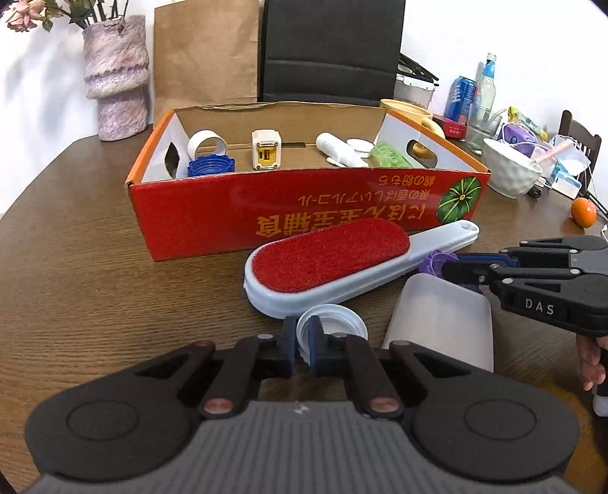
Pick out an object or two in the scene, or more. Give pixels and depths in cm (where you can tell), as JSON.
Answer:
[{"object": "white lid", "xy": [334, 327]}, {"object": "lint brush", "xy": [323, 258], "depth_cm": 18.6}, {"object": "desk", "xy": [95, 274], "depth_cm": 19.2}, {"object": "red box", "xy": [304, 213], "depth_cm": 21.4}]

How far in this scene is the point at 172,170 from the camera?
10.09 inches

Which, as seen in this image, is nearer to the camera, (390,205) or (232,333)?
(232,333)

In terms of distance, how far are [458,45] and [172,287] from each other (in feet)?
2.71

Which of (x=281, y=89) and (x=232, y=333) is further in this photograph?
(x=281, y=89)

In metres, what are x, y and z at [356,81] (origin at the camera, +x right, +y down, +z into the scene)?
(0.101, -0.324, 0.459)

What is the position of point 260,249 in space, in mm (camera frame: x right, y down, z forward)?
(-28, -3, 189)

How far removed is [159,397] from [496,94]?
38.57 inches

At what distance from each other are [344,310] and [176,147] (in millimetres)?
266

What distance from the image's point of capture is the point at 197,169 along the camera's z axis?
0.957 ft

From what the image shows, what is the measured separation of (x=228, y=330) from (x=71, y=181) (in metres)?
0.37

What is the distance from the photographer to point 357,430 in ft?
0.16

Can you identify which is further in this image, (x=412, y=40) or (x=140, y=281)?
(x=412, y=40)

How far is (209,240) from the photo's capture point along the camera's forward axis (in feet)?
0.68

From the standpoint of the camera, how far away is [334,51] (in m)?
0.41

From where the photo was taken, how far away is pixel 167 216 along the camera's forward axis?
182mm

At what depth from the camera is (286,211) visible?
20.9 centimetres

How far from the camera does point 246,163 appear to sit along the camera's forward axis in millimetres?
350
